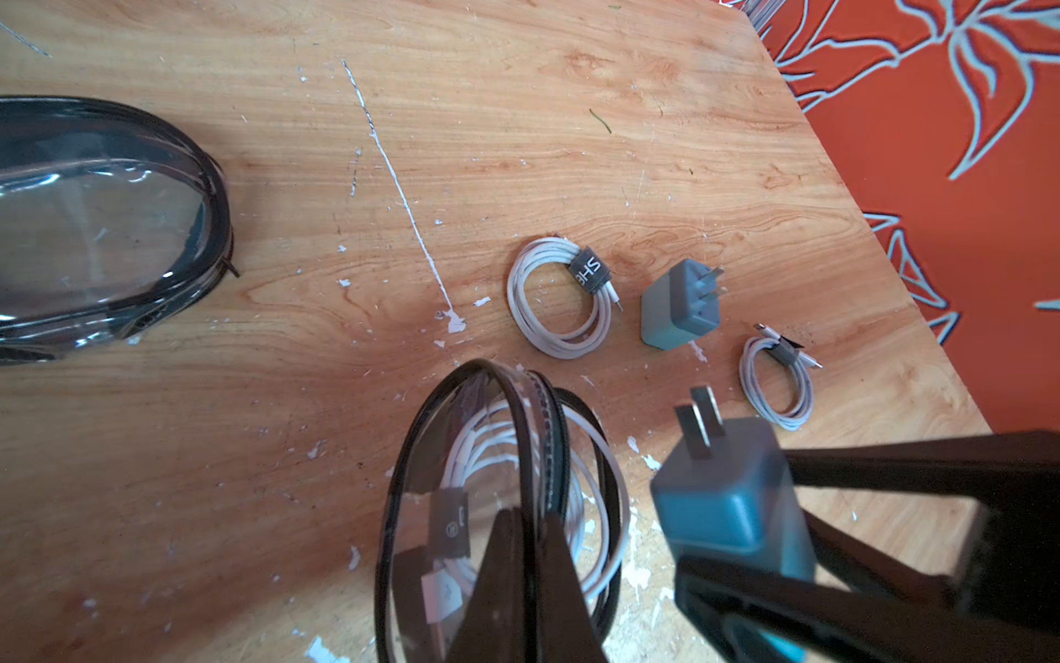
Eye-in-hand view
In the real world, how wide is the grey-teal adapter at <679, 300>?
50 millimetres
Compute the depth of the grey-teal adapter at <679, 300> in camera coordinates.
226 millimetres
